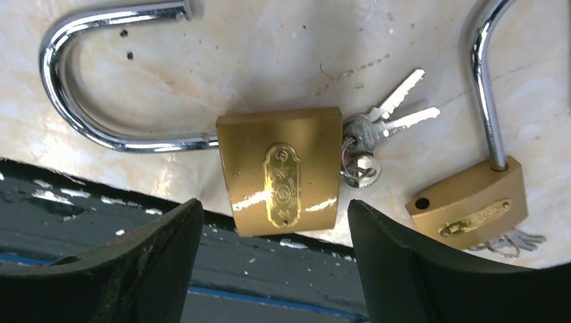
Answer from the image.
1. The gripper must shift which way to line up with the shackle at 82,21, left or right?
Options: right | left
left
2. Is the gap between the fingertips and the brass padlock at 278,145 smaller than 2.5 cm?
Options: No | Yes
No
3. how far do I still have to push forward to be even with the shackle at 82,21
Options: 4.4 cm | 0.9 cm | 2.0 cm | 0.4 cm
2.0 cm
